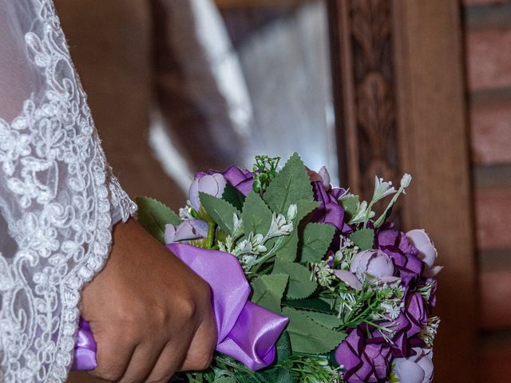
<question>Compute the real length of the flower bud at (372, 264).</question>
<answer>2.6 cm</answer>
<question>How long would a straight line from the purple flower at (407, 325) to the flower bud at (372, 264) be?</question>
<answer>4.9 cm</answer>
